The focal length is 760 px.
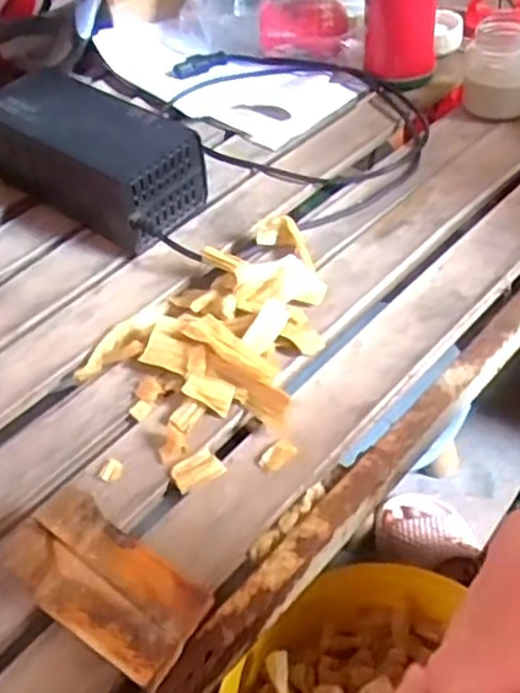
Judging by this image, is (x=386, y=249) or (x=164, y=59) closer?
(x=386, y=249)

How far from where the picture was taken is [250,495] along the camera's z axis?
20.77 inches

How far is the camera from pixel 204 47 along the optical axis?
89.8cm

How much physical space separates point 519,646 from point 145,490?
33.8 cm

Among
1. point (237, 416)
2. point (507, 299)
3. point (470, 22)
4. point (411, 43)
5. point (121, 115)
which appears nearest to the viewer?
point (237, 416)

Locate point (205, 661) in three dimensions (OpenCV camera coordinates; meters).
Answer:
(-0.032, 0.186, 0.462)

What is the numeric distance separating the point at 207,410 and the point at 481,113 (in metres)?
0.459

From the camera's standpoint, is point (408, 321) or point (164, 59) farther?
point (164, 59)

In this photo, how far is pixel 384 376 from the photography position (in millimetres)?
585

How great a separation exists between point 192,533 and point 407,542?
0.391 metres

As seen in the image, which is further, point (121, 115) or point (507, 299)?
point (121, 115)

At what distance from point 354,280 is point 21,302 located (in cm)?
29.2

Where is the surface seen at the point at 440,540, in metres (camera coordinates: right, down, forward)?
(0.194, 0.208, 0.822)

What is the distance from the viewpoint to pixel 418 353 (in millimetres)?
595

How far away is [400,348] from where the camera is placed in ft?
1.957

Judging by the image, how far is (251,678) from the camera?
639 mm

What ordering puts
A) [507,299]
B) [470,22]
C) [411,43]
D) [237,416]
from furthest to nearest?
[470,22]
[411,43]
[507,299]
[237,416]

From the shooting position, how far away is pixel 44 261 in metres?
0.695

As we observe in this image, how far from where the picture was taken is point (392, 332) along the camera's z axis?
2.008ft

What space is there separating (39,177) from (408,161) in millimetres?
361

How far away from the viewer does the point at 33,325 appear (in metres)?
0.643

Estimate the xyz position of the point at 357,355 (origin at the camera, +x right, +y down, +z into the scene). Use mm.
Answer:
(77, 7, 597)

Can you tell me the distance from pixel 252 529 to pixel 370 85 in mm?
546
